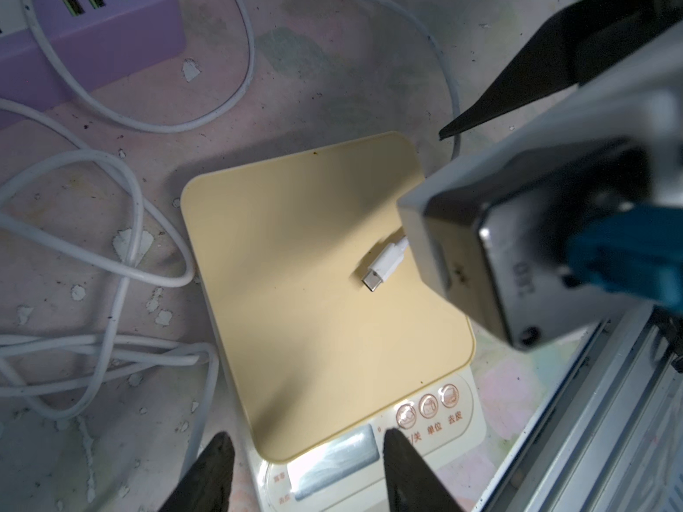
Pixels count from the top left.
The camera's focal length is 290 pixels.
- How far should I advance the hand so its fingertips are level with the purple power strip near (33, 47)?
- roughly 8.1 centimeters
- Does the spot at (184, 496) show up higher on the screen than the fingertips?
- nope
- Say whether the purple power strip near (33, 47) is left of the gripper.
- yep
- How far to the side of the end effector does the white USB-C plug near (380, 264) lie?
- right 3.5 centimeters
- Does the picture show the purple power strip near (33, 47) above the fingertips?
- yep
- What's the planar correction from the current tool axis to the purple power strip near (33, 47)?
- left 11.0 centimeters / up 10.9 centimeters
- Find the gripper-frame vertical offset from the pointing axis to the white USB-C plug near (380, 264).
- up 2.5 centimeters
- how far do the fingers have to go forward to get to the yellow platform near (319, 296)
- roughly 5.4 centimeters
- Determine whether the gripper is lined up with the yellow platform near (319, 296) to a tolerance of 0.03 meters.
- yep
